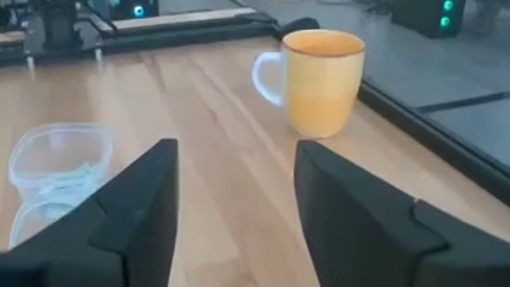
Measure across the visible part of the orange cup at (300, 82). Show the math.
Actual span ≈ 11.9 cm
Edge pixels: (252, 79), (358, 87)
Span in pixels = √((358 − 252)² + (87 − 79)²) = 106 px
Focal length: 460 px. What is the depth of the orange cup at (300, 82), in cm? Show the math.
Distance from the camera = focal length × actual span / span in pixels = 460 × 11.9 / 106 = 51.6 cm
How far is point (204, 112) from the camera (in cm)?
58.6
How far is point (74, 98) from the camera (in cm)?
63.8
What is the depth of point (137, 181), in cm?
7.9
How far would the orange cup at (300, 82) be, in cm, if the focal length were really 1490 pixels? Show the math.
Distance from the camera = focal length × actual span / span in pixels = 1490 × 11.9 / 106 = 167.3 cm
